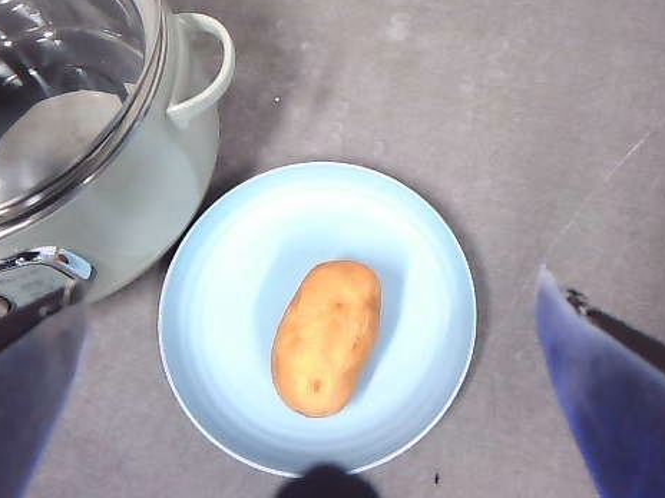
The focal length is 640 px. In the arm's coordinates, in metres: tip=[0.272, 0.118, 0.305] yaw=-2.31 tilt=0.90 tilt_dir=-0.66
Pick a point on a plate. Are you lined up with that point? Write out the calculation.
Plate: at (420, 249)
Where the gripper would land if it went straight down: (356, 462)
Error right in the image ≈ 0.046 m
Error up in the image ≈ 0.130 m
Image right, in the arm's axes = (cos(yaw), sin(yaw)) = (cos(-2.31), sin(-2.31)) = (-0.674, -0.739)
Image up, in the arm's axes = (-sin(yaw), cos(yaw)) = (0.739, -0.674)
Move = error right × image right + error up × image up = 0.046 × (-0.674, -0.739) + 0.130 × (0.739, -0.674) = (0.065, -0.122) m
Target = tip + move = (0.272, 0.118) + (0.065, -0.122) = (0.337, -0.004) m
Distance to move = √(0.065² + (-0.122)²) = 0.138 m
Lined up (within 0.02 m)? 0.138 ≥ 0.02, so no
